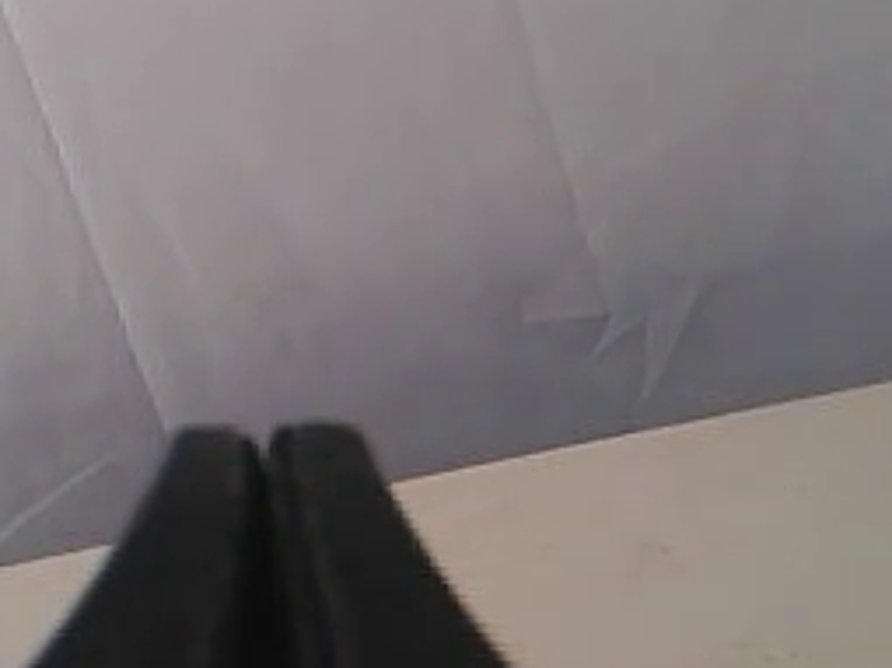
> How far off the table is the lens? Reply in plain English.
It's 385mm up.
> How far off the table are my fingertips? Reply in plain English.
The tips are 324mm up.
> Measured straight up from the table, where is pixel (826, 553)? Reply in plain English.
Its height is 0mm.
